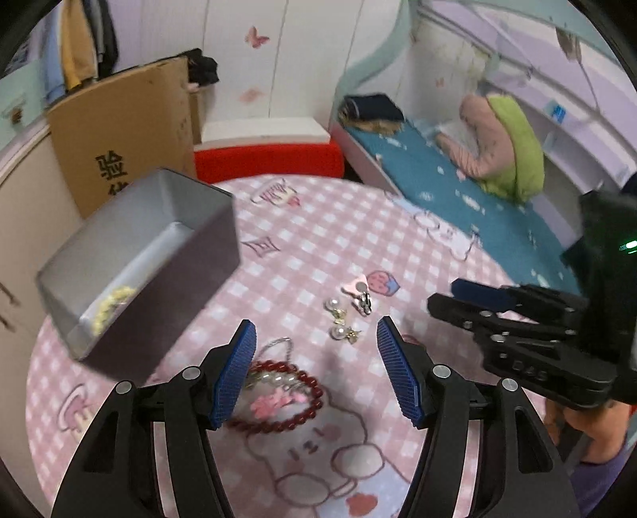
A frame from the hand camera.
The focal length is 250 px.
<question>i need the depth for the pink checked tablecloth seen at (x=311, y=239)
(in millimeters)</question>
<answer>233 millimetres</answer>
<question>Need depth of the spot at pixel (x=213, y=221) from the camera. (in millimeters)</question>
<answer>142 millimetres</answer>
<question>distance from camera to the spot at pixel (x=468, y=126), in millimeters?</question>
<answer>1078 millimetres</answer>
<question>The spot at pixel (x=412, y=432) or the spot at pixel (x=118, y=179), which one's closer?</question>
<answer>the spot at pixel (x=412, y=432)</answer>
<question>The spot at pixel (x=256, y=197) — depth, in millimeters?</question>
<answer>260 millimetres</answer>
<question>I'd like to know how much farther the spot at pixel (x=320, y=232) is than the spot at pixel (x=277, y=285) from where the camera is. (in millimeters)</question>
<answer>44 millimetres</answer>
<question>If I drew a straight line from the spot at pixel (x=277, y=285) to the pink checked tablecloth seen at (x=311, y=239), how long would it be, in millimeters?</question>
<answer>61 millimetres</answer>
